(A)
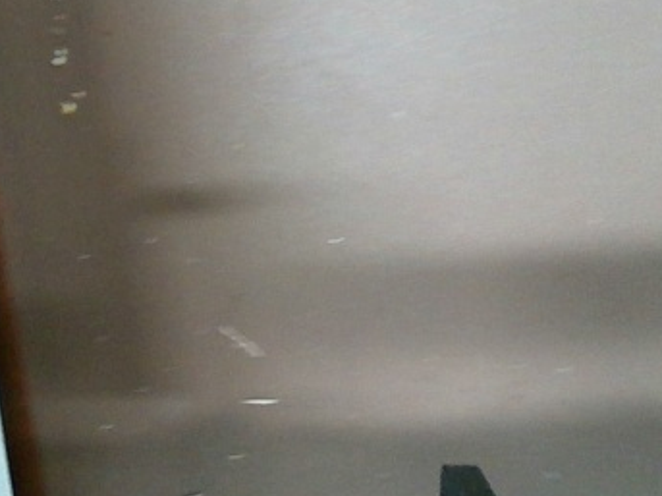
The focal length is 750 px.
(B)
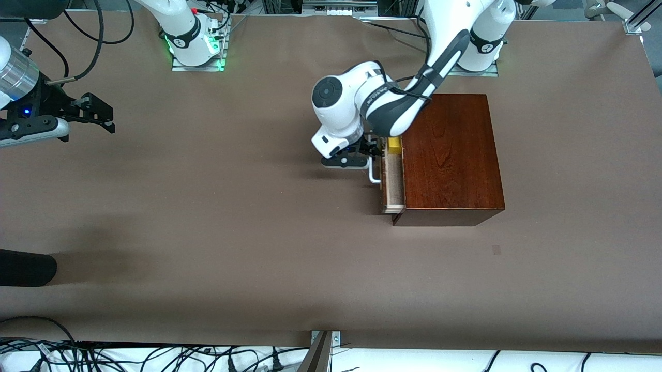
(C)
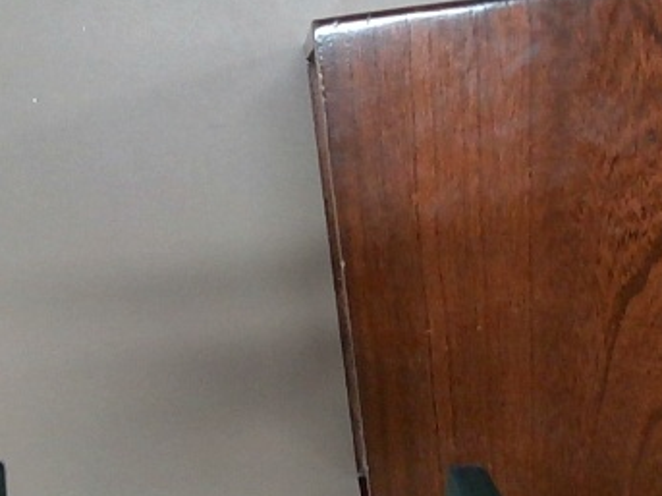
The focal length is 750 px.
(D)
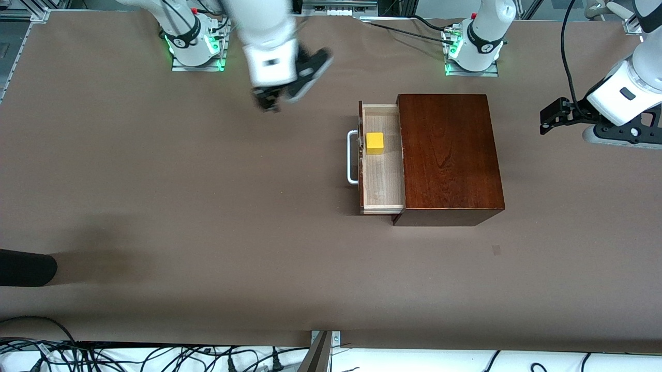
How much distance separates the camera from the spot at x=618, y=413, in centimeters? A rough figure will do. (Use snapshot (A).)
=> Somewhere near 25 centimeters.
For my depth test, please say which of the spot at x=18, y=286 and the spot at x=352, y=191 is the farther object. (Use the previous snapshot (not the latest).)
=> The spot at x=18, y=286 is deeper.
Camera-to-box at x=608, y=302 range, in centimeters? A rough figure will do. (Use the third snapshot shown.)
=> The depth is 37 centimeters.
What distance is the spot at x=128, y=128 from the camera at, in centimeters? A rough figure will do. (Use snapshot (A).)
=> Maybe 26 centimeters.
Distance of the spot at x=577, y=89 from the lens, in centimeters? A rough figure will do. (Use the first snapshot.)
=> Estimated at 23 centimeters.
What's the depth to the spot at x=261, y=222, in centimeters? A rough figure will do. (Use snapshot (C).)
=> 56 centimeters from the camera.
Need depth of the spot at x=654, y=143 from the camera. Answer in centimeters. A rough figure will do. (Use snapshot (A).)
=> I'd estimate 23 centimeters.
